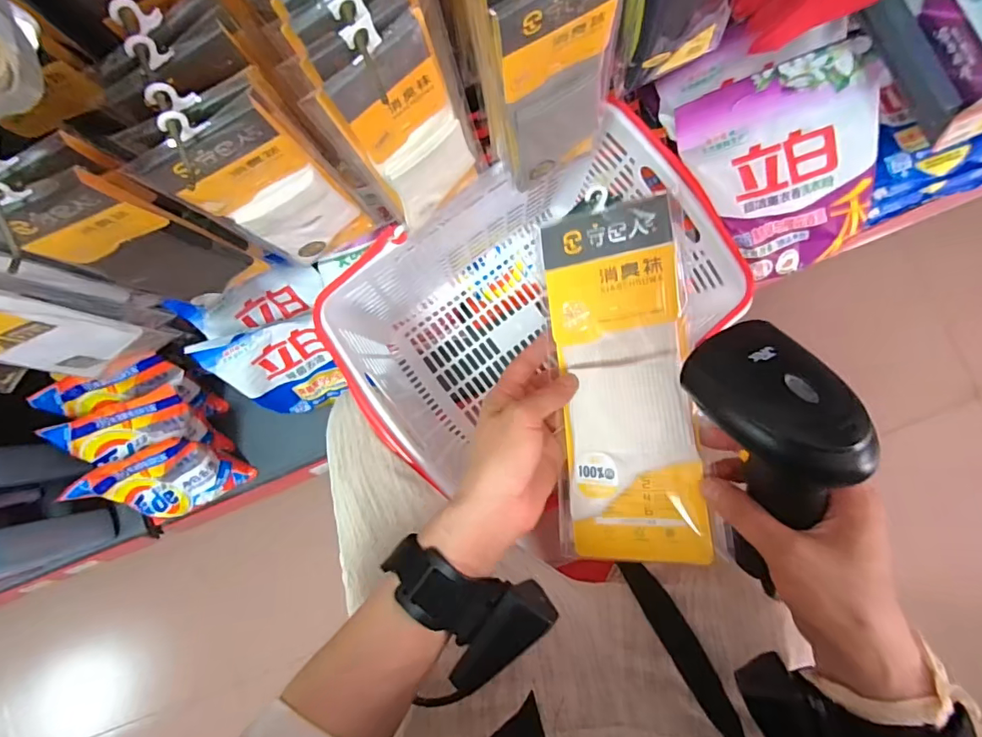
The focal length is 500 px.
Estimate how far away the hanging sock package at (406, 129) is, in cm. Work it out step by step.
Endpoints: (359, 52), (459, 189)
True size ≈ 13.7 cm
Apparent size = √((459 - 359)² + (189 - 52)²) = 170 px
Distance = focal length × true size / apparent size = 500 × 13.7 / 170 = 40.3 cm
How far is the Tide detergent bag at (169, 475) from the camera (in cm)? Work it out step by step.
Endpoints: (60, 500), (256, 470)
True size ≈ 31.6 cm
Apparent size = √((256 - 60)² + (500 - 470)²) = 198 px
Distance = focal length × true size / apparent size = 500 × 31.6 / 198 = 79.8 cm
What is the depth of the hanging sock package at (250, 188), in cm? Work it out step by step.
Endpoints: (170, 119), (373, 229)
True size ≈ 20.0 cm
Apparent size = √((373 - 170)² + (229 - 119)²) = 231 px
Distance = focal length × true size / apparent size = 500 × 20.0 / 231 = 43.3 cm
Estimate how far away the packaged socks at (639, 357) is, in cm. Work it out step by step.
Endpoints: (601, 210), (641, 562)
True size ≈ 24.0 cm
Apparent size = √((641 - 601)² + (562 - 210)²) = 354 px
Distance = focal length × true size / apparent size = 500 × 24.0 / 354 = 33.9 cm
